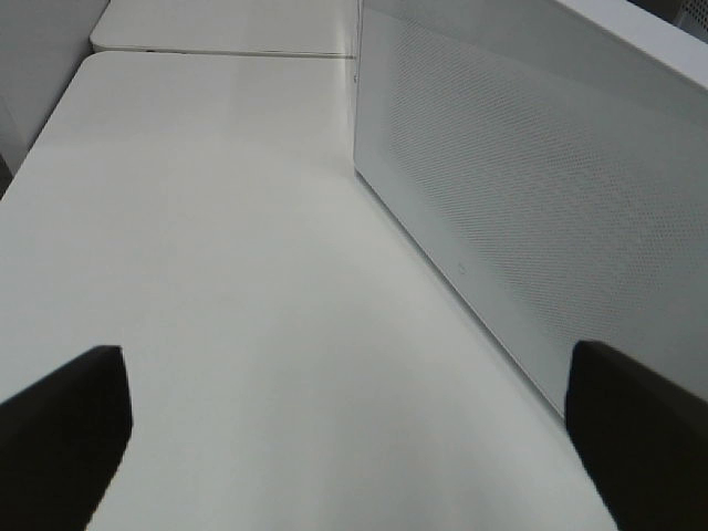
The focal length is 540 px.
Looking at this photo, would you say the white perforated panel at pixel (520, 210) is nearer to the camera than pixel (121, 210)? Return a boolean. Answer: True
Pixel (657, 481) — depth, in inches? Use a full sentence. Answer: Pixel (657, 481) is at a depth of 3.6 in.
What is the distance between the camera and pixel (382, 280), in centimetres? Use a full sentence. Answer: The distance between the lens and pixel (382, 280) is 45.1 cm.
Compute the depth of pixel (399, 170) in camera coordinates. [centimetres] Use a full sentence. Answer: The depth of pixel (399, 170) is 45.8 cm.
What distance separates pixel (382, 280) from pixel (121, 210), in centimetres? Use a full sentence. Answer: The 3D distance between pixel (382, 280) and pixel (121, 210) comes to 24.7 cm.
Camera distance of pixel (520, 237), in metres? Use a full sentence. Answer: The depth of pixel (520, 237) is 0.350 m.
